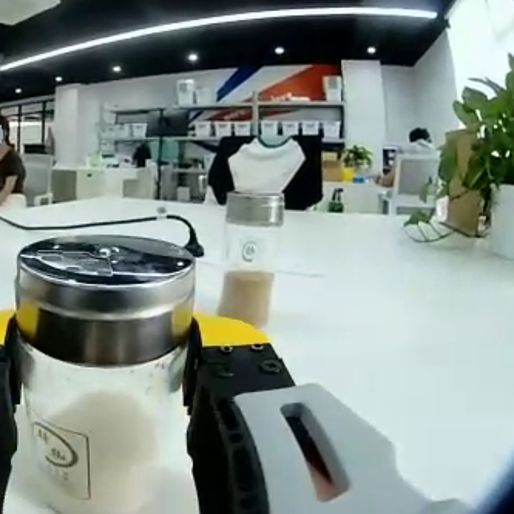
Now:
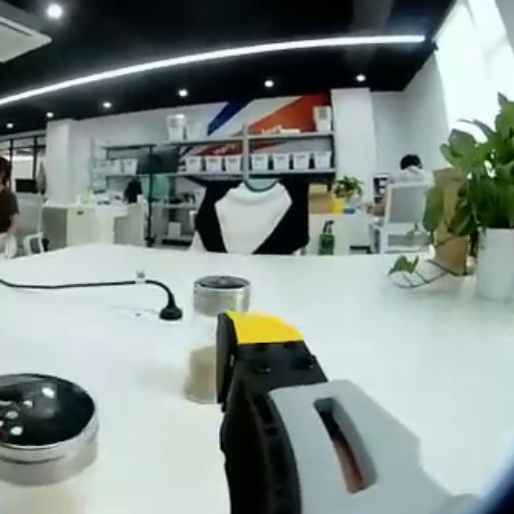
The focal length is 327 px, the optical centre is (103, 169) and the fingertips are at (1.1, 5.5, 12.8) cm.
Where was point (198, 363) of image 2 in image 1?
[237, 282]
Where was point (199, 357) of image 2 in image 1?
[238, 275]
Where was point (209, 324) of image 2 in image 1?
[240, 252]
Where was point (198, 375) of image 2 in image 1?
[235, 294]
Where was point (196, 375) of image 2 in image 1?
[234, 296]
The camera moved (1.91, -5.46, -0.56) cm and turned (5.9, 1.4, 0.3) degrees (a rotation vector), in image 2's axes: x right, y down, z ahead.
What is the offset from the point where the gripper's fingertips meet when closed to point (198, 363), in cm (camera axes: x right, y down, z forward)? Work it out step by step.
Same point in image 1: (237, 282)
Lens distortion: too large to triangulate
Depth ≈ 25.5 cm
Right of the camera ≈ 8.8 cm
Down from the camera ≈ 18.0 cm
From the fingertips = (right, down, depth) - fingertips = (8.8, 18.0, 25.5) - (1.1, 5.5, 12.8) = (7.7, 12.5, 12.7) cm
Between the fingers? no
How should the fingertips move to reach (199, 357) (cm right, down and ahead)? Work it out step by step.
Same point in image 1: (238, 275)
Lens distortion: too large to triangulate
Depth ≈ 25.5 cm
Right of the camera ≈ 8.9 cm
Down from the camera ≈ 17.3 cm
From the fingertips = (right, down, depth) - fingertips = (8.9, 17.3, 25.5) - (1.1, 5.5, 12.8) = (7.8, 11.8, 12.7) cm
Between the fingers? no
